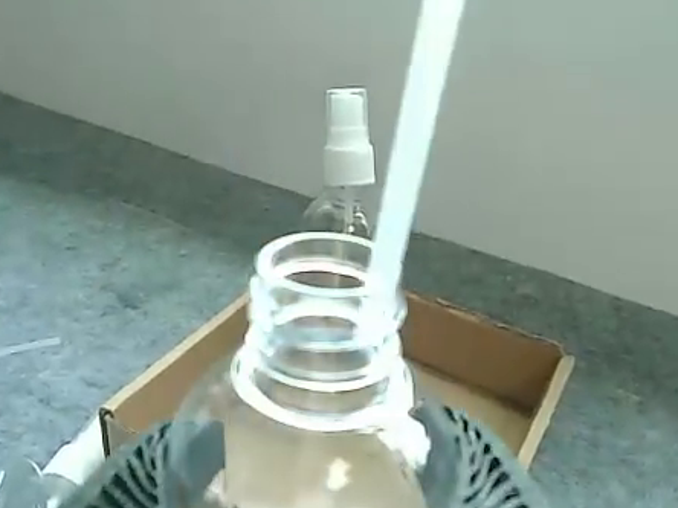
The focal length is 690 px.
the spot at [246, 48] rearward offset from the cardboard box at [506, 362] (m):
0.158
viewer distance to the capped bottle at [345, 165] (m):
0.301
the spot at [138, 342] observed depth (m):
0.369
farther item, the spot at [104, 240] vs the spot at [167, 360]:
spot at [104, 240]
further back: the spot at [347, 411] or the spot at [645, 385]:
spot at [645, 385]
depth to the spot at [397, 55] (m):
0.453
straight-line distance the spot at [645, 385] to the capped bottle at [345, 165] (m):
0.212
